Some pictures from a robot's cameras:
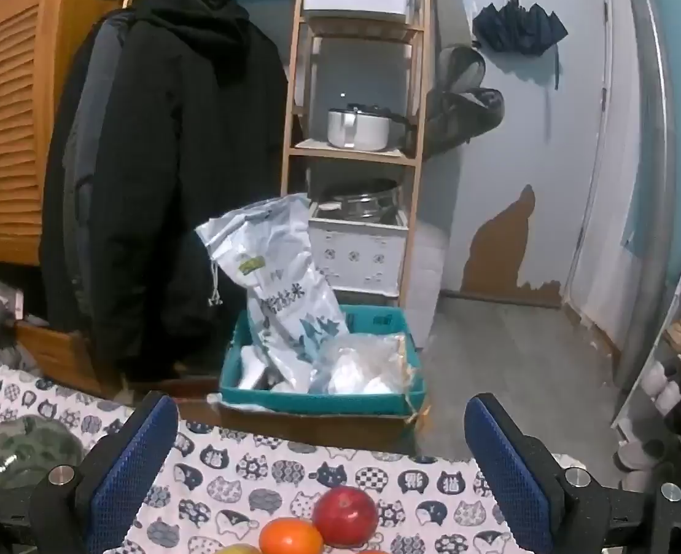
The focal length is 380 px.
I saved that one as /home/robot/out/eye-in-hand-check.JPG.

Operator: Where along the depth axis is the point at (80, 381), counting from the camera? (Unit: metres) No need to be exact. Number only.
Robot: 0.88
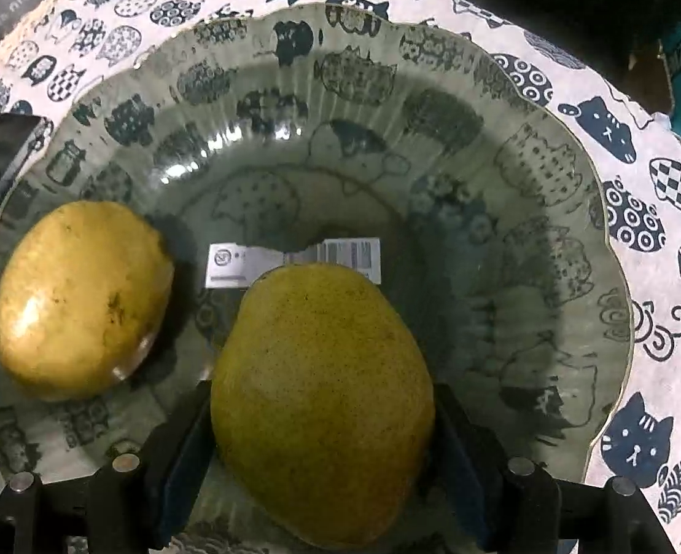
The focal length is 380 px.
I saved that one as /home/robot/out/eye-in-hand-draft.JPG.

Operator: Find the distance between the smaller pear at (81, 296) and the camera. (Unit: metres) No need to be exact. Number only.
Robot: 0.10
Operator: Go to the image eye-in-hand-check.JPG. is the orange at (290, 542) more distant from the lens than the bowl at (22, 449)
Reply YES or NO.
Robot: NO
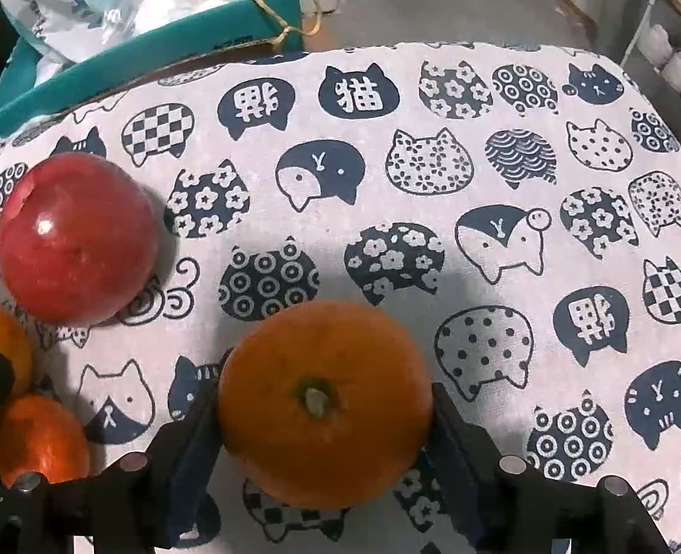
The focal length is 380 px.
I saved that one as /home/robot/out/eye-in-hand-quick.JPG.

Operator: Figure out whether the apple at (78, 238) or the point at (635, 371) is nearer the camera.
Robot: apple at (78, 238)
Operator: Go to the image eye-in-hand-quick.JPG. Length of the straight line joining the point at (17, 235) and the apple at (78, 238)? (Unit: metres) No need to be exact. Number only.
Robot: 0.03
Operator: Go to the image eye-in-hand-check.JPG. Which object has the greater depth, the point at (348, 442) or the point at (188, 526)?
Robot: point at (348, 442)
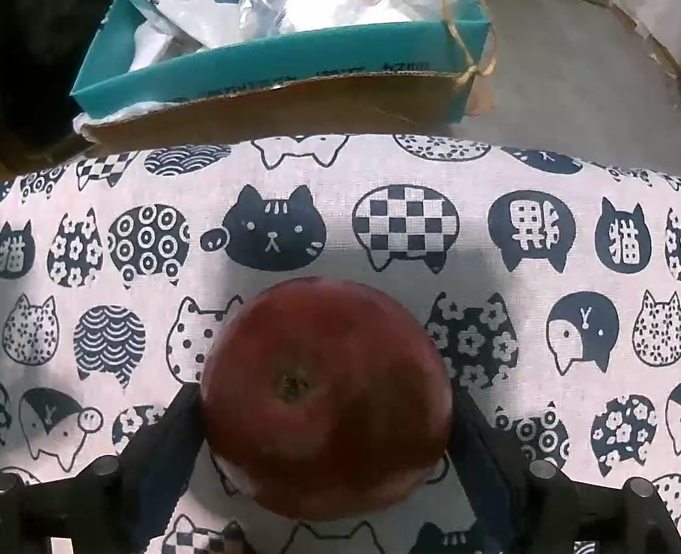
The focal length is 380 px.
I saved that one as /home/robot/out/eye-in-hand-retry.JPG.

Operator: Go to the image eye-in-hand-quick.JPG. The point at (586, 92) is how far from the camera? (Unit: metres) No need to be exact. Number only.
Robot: 0.17
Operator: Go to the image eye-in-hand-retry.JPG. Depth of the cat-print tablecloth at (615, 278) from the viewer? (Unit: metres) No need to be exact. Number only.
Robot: 0.13
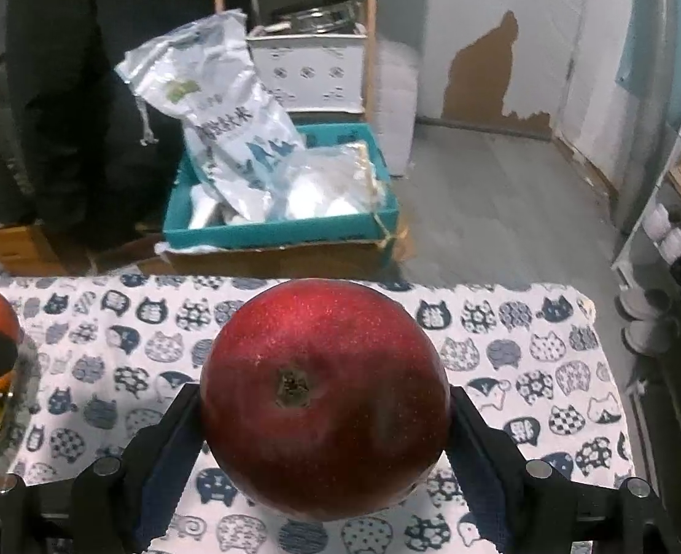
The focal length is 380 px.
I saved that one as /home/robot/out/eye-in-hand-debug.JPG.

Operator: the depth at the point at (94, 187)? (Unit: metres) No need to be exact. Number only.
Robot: 0.60
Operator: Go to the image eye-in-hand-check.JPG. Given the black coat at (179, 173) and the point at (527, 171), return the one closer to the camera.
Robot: black coat at (179, 173)
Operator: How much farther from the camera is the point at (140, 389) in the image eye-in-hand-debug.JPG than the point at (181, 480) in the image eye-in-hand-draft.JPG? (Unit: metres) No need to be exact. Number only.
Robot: 0.26
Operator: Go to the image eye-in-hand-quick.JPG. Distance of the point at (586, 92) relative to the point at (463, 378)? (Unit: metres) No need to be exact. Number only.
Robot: 0.19
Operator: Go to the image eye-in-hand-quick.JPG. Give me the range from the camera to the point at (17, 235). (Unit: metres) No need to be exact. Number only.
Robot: 0.10
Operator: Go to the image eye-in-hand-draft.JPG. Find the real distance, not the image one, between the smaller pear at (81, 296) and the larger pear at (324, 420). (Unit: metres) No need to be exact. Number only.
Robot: 0.08
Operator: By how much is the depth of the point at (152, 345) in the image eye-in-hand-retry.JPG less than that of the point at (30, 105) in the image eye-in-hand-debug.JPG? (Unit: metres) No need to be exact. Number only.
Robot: 0.26
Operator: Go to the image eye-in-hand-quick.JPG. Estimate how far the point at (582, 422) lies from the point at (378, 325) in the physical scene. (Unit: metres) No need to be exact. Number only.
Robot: 0.10
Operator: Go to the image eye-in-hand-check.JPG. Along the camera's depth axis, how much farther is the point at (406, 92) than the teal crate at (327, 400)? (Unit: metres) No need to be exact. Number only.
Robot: 0.39
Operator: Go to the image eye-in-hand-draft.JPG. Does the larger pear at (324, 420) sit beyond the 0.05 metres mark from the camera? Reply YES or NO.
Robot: YES
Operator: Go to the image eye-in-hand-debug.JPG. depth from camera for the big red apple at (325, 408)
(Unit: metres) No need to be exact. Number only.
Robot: 0.08
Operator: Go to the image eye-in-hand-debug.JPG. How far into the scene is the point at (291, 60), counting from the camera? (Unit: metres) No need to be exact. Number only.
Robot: 0.63
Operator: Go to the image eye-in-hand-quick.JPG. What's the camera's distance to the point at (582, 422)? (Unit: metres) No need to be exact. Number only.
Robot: 0.12
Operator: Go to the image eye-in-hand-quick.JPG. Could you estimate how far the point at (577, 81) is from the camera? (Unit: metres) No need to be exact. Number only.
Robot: 0.18
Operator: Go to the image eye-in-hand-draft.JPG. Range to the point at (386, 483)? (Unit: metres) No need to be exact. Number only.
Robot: 0.08
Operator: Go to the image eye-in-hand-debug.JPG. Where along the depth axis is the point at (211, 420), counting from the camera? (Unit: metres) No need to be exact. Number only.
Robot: 0.09
